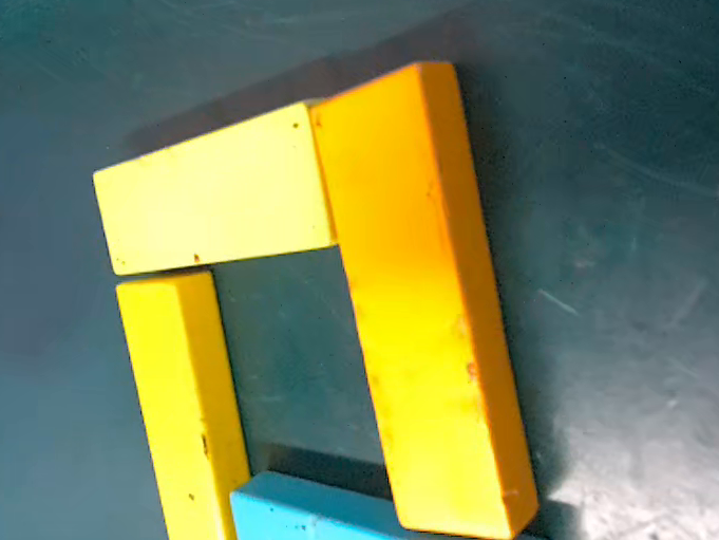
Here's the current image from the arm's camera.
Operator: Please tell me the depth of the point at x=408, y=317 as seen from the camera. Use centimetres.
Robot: around 14.3 centimetres
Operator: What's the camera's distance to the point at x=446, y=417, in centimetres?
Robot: around 14.1 centimetres
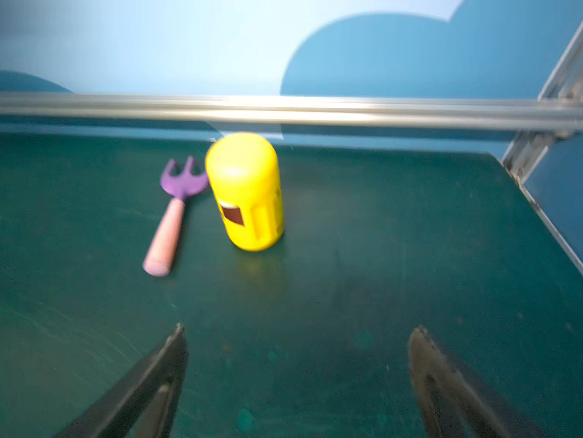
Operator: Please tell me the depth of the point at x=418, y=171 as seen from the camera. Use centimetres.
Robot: around 42.1 centimetres
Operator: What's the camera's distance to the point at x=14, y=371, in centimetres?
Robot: around 24.2 centimetres
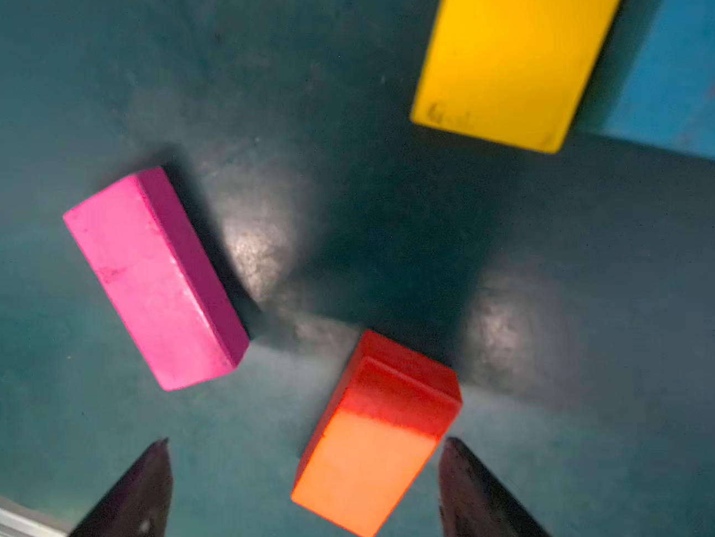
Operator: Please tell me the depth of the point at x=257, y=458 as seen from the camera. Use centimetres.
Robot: around 13.8 centimetres
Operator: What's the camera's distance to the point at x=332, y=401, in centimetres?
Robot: around 12.0 centimetres
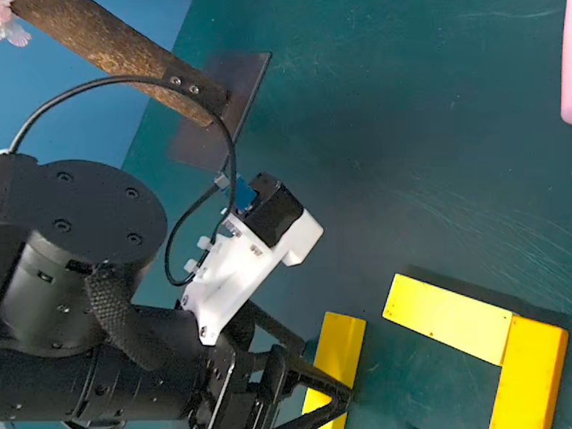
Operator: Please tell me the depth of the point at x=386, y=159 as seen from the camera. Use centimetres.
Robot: around 39.9 centimetres
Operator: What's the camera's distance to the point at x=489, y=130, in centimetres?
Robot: around 33.1 centimetres
